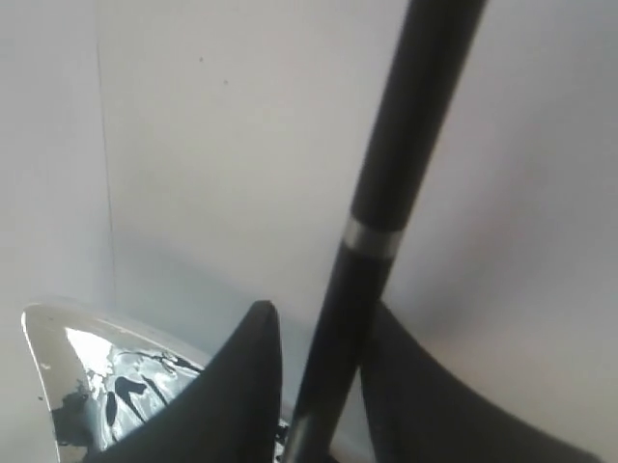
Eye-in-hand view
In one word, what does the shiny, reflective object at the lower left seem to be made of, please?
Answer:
Plastic
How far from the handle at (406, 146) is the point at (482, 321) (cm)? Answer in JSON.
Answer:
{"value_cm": 4.5}
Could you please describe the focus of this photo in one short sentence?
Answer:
The photo is rather soft and blurry, especially around the gripper's fingers.
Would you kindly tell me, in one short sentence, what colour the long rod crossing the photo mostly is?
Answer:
The long rod is mostly black.
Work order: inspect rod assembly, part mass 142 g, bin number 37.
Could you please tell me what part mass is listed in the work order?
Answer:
142 g
